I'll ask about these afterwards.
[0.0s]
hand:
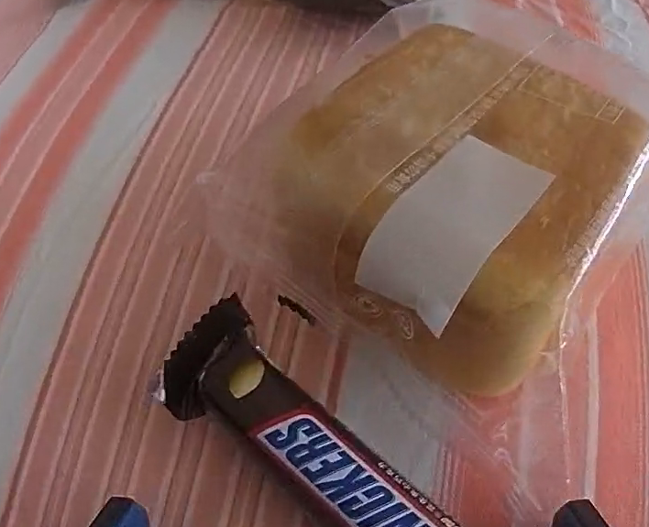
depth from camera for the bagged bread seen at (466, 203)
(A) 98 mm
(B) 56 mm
A
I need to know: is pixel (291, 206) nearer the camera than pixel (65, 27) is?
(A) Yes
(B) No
A
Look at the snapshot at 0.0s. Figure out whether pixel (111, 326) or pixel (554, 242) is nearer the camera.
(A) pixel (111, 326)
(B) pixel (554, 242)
B
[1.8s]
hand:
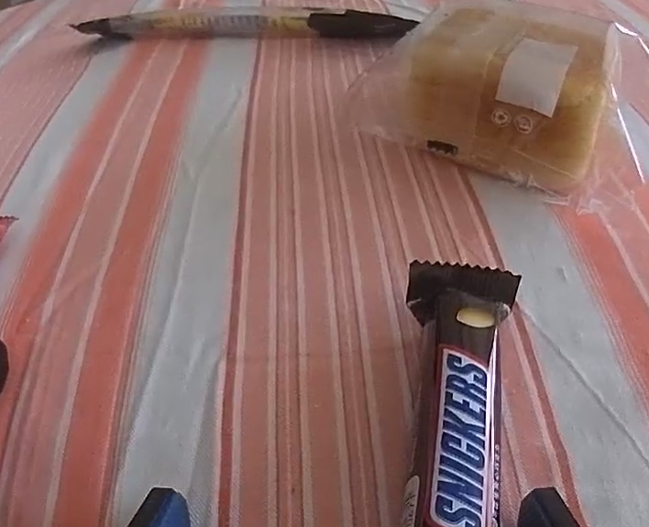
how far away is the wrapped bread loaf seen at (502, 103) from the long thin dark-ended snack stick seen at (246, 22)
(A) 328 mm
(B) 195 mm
B
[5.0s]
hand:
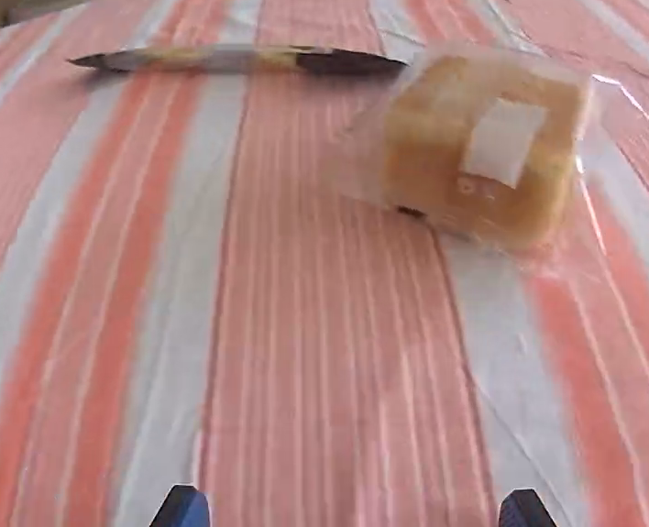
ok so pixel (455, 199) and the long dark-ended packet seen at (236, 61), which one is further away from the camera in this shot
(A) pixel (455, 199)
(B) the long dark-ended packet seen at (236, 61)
B
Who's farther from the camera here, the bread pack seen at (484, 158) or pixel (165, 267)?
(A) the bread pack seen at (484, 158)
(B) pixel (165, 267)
B
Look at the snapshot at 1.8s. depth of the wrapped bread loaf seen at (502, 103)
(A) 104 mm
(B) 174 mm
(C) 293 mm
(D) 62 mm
B
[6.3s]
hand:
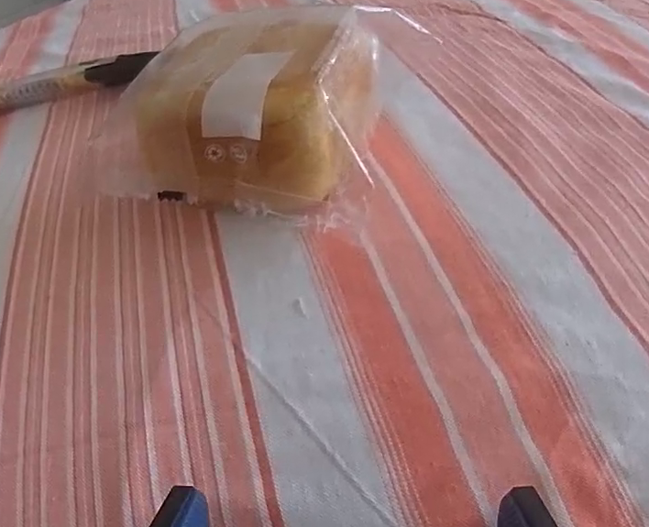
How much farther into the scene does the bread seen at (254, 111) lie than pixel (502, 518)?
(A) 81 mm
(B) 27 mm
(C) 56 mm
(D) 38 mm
C
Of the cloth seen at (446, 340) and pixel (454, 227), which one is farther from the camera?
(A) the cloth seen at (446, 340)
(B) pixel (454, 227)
B
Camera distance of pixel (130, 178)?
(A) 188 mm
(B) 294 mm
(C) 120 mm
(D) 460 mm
A
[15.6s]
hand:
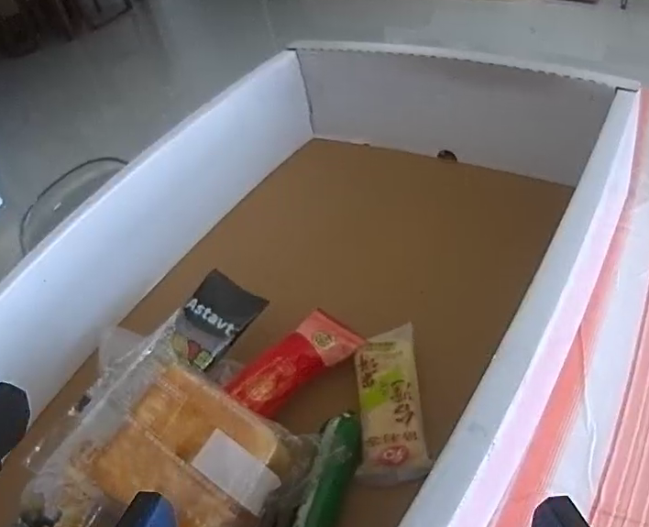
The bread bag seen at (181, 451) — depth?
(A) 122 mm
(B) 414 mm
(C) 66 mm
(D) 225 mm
D
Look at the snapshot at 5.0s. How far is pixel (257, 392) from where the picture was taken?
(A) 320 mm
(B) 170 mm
B
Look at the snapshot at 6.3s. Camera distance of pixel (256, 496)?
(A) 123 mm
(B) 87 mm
A
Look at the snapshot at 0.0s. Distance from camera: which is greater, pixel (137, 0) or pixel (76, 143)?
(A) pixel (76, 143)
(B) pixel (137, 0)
B
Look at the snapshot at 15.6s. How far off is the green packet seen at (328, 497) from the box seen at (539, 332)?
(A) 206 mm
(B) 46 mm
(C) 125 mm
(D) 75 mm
C
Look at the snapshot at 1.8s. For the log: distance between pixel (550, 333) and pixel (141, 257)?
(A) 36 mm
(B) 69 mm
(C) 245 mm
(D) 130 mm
D
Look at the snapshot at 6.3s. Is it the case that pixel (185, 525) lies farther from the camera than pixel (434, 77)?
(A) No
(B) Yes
A
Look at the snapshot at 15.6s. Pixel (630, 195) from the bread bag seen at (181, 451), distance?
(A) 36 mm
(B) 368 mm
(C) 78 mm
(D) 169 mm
B
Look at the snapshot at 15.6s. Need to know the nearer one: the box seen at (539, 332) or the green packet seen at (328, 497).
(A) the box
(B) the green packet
A
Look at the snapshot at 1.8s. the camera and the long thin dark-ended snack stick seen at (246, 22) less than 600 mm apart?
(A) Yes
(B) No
A
